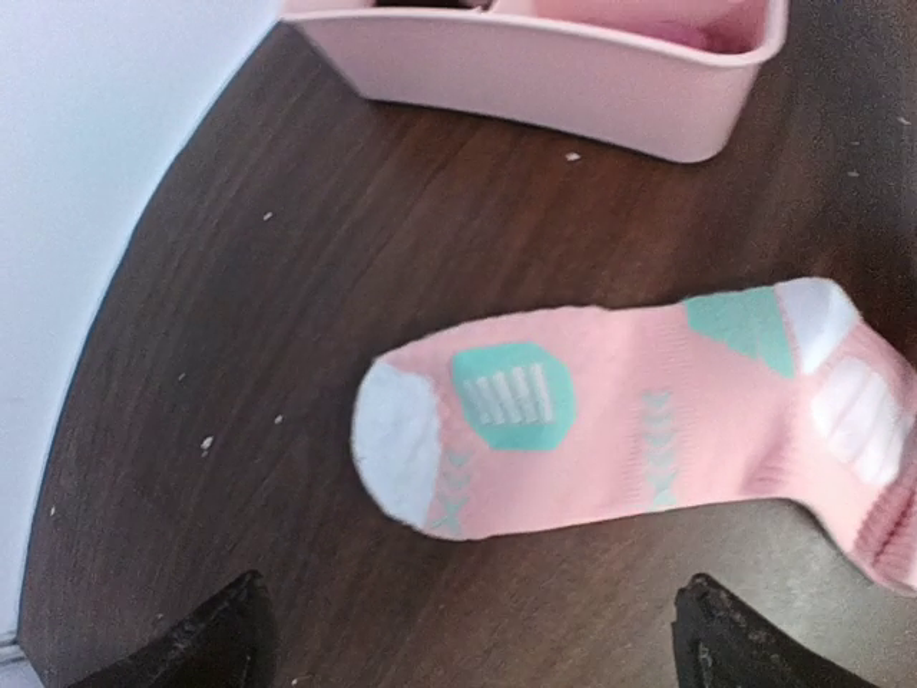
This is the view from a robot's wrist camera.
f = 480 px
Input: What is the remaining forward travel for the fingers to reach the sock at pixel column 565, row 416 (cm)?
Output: 10.2 cm
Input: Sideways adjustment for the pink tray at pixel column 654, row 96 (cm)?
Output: right: 7.2 cm
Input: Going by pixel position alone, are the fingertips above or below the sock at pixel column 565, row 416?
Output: below
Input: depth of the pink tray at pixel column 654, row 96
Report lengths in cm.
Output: 16.7 cm
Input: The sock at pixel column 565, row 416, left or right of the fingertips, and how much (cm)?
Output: right: 3.6 cm
